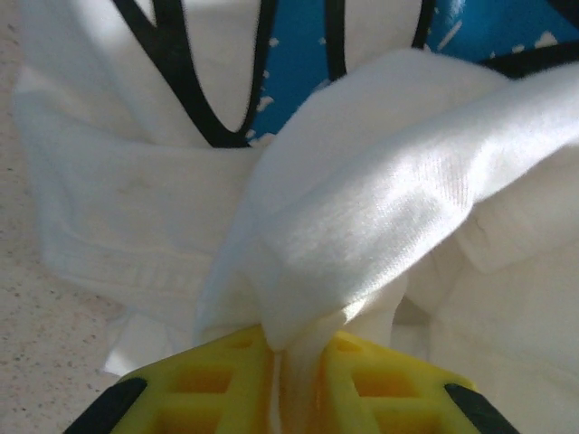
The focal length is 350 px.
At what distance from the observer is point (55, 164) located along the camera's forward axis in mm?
114

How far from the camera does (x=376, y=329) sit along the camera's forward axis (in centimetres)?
9.3

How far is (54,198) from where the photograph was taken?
11.9 centimetres

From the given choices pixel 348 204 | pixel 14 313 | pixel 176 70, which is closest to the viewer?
pixel 348 204

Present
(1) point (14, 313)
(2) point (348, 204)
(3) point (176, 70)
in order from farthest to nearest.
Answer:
(1) point (14, 313) → (3) point (176, 70) → (2) point (348, 204)

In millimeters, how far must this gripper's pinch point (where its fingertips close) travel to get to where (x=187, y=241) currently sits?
48

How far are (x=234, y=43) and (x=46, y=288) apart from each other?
20.2 centimetres

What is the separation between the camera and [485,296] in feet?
0.361

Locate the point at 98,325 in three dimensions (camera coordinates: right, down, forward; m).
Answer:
(-0.112, 0.063, 0.204)

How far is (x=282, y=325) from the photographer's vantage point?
0.233ft

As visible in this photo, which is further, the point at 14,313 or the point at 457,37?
the point at 14,313

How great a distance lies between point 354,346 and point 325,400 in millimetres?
14

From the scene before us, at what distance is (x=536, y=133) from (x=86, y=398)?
0.817ft

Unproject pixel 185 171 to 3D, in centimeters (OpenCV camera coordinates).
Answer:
(-3.2, -1.4, 10.6)

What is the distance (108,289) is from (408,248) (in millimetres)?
100

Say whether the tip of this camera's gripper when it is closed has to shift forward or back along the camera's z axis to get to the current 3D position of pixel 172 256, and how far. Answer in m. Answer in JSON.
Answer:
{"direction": "forward", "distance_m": 0.022}

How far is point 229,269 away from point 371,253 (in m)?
0.032

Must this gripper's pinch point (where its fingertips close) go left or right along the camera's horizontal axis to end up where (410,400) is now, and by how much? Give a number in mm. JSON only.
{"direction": "right", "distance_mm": 19}

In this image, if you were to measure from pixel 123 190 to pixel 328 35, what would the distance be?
77 mm

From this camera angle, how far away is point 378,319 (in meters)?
0.092

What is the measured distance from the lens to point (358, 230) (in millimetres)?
66

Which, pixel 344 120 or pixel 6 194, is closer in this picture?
pixel 344 120

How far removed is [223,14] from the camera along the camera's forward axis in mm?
91

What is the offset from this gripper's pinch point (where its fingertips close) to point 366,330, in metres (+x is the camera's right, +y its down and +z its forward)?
(0.019, -0.005, -0.003)

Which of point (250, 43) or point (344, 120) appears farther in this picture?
point (250, 43)

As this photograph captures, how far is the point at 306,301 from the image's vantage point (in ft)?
0.225

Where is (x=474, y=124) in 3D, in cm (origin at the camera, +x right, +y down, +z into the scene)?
(3.5, -1.8, 6.7)
